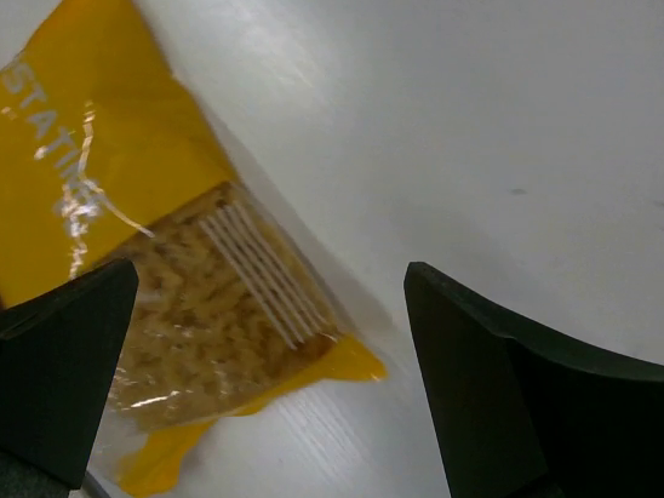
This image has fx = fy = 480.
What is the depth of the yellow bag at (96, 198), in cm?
26.7
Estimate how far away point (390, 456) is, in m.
0.30
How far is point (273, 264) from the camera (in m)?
0.26
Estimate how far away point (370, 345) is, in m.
0.29
